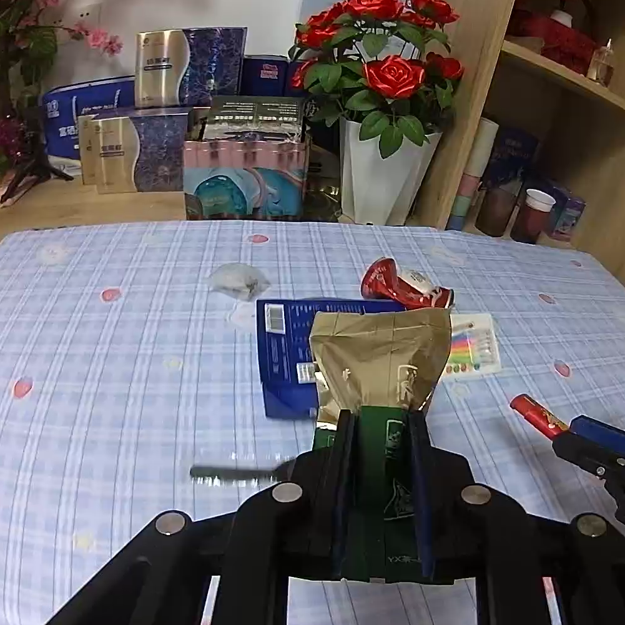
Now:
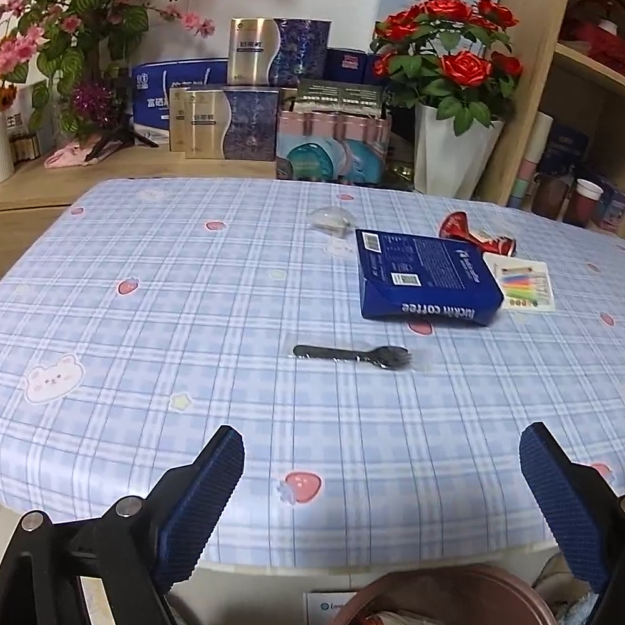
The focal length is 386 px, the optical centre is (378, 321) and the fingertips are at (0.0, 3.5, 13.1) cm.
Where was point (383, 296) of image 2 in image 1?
[284, 403]
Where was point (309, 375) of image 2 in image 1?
[209, 505]
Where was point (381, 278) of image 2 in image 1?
[283, 374]
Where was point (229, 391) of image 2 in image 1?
[128, 528]
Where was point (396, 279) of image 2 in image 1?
[301, 373]
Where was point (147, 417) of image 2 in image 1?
[55, 559]
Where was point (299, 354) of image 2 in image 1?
[197, 477]
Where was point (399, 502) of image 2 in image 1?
out of view
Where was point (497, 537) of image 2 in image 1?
out of view
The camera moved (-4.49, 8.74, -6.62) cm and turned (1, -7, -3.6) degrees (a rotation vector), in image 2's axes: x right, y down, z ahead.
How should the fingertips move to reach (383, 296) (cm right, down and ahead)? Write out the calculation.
Same point in image 1: (284, 403)
Lens distortion: small
Without the rotation = (284, 403) rotated by (-1, 7, 3.6) degrees = (327, 404)
Shift in y = 404 - 296 = 108 px
Pixels from centre = 404 - 321 = 83 px
Depth = (focal length * move down - pixels from centre * move ahead) / shift = (386 * 8.74 - 83 * (-6.62)) / 108 = (3373.64 - (-549.46)) / 108 = 3923.1 / 108 = 36.3 cm
Right of the camera = (x - centre x) * depth / focal length = (383 - 378) * 36.3 / 386 = 0.5 cm
Down from the camera = (y - centre y) * depth / focal length = (296 - 321) * 36.3 / 386 = -2.4 cm
Offset = (right, down, depth) - fingertips = (0.5, -2.4, 36.3) - (0.0, 3.5, 13.1) = (0.5, -5.9, 23.2) cm
Would the fingertips close on that exact spot? no
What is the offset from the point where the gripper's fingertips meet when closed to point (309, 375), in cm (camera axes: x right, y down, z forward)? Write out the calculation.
Same point in image 1: (209, 505)
Lens distortion: too large to triangulate
Depth by eye ≈ 31.8 cm
Right of the camera = (x - centre x) * depth / focal length = (309 - 378) * 31.8 / 386 = -5.7 cm
Down from the camera = (y - centre y) * depth / focal length = (375 - 321) * 31.8 / 386 = 4.4 cm
Offset = (right, down, depth) - fingertips = (-5.7, 4.4, 31.8) - (0.0, 3.5, 13.1) = (-5.7, 0.9, 18.7) cm
Would the fingertips close on that exact spot? no
